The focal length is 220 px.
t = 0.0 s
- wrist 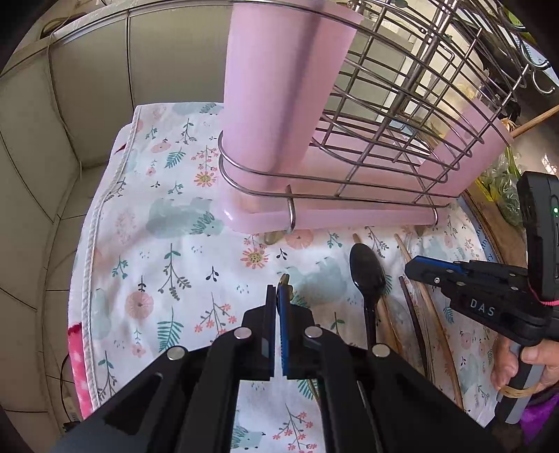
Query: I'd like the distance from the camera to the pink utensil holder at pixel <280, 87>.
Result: 8.1 cm.
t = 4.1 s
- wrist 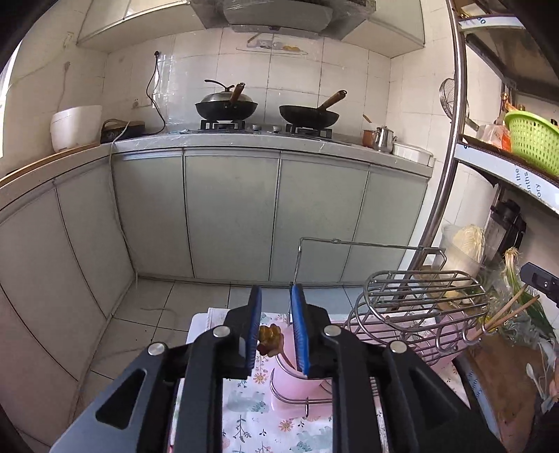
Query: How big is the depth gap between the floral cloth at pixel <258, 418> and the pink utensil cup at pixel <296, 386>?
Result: 4.7 cm.
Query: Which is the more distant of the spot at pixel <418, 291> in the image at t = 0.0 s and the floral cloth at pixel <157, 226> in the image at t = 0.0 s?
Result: The spot at pixel <418, 291> in the image at t = 0.0 s.
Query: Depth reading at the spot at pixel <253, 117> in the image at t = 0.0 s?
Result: 9.8 cm.
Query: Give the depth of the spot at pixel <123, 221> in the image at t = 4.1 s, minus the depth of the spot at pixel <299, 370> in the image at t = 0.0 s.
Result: 81.3 cm.
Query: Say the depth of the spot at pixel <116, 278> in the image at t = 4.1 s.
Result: 85.4 cm.
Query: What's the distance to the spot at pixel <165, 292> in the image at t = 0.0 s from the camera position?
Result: 13.5 cm.
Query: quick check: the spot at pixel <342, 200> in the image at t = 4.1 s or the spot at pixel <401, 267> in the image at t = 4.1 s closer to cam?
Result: The spot at pixel <342, 200> in the image at t = 4.1 s.
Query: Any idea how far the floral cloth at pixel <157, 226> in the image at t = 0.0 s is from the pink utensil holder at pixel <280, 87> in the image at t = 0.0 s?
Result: 13.6 cm.
